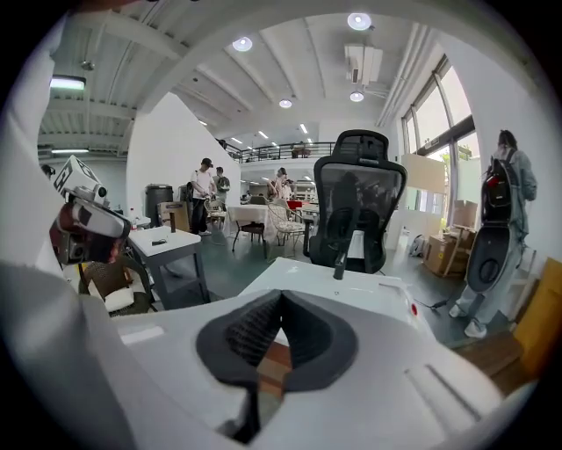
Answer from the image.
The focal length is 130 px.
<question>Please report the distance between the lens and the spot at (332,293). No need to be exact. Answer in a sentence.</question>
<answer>Looking through the camera, the spot at (332,293) is about 0.4 m away.</answer>
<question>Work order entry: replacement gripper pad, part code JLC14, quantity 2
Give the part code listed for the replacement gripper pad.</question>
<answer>JLC14</answer>
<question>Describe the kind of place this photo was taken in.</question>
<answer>It is a large indoor workshop or studio with white walls and a high ceiling.</answer>
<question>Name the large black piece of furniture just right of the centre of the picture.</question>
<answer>a mesh office chair</answer>
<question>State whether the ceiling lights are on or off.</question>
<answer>on</answer>
